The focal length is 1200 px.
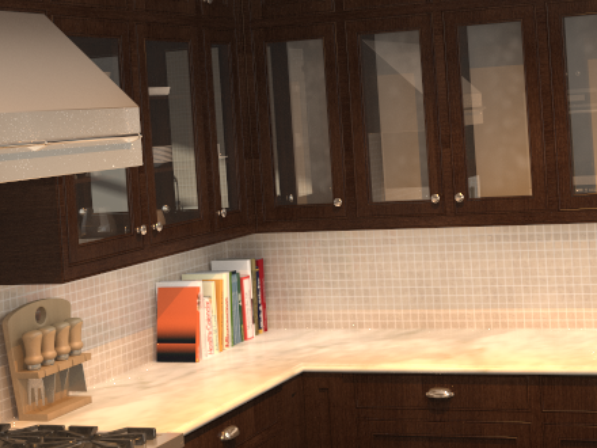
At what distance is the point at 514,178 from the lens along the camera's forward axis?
424cm

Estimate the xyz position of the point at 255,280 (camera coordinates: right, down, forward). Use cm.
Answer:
(-17, 22, 494)

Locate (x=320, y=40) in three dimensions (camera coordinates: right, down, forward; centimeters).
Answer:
(8, -69, 450)

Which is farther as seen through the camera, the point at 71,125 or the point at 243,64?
the point at 243,64

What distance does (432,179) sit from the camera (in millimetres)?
4368

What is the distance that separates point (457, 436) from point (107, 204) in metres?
1.40

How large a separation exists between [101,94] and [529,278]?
1946 mm

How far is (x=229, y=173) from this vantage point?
179 inches

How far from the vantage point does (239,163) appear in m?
4.60

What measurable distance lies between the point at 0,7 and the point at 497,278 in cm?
217

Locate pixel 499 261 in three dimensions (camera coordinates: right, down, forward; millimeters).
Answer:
(776, 145, 4601)

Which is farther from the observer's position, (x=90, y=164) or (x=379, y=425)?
(x=379, y=425)

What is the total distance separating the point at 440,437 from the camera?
4.15 m

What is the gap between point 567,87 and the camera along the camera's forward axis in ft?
13.5

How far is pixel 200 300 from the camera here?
454 centimetres

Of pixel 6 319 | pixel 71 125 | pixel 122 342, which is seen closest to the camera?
pixel 71 125

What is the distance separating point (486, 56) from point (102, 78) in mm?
1460

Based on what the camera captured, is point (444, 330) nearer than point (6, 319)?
No

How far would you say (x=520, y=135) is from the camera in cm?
421

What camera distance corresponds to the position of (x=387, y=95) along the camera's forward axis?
4.41 meters

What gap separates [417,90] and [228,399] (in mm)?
1313

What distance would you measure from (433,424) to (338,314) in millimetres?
890

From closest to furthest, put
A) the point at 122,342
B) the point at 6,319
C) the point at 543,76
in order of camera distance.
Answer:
the point at 6,319 < the point at 543,76 < the point at 122,342
